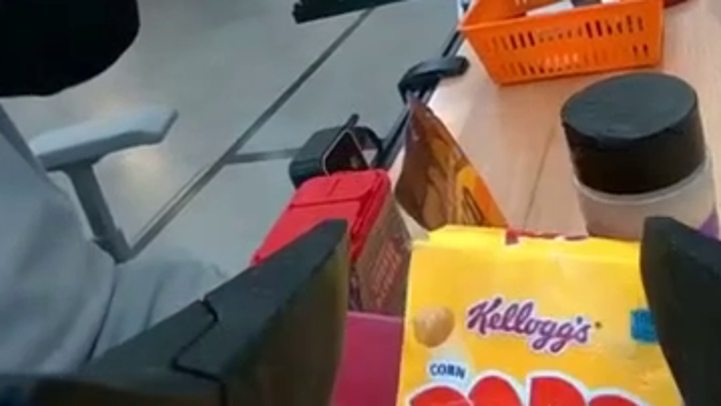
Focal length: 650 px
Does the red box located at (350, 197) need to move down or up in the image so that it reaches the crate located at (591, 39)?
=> up
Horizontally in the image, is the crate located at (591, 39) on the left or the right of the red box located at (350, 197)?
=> right
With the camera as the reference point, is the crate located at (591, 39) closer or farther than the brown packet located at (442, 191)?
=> farther
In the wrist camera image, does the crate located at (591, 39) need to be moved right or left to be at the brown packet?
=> left
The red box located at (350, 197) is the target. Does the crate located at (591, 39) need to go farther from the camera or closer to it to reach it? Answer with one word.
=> closer
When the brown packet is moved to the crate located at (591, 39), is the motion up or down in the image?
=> up
